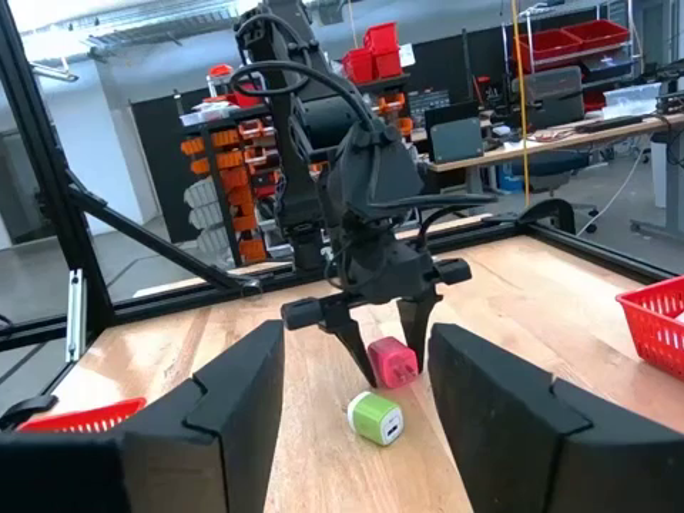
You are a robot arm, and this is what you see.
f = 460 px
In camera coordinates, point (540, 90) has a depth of 117 inches.
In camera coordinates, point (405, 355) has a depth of 17 inches.
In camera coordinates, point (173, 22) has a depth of 157 inches.
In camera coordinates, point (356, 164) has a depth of 14 inches.
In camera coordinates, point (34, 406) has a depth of 19 inches.
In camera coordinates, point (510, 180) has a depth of 139 inches.
